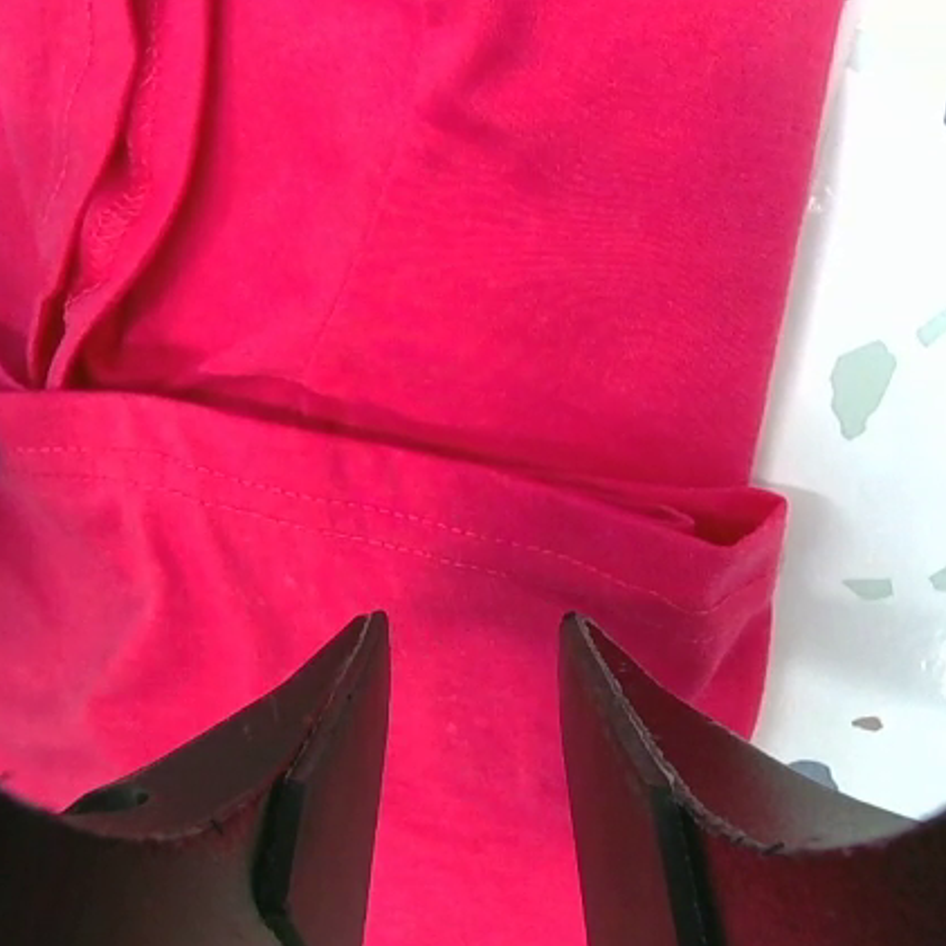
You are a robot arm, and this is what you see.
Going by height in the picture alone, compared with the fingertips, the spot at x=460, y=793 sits lower.
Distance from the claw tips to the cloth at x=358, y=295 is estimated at 68 mm.
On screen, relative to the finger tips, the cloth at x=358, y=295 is higher.
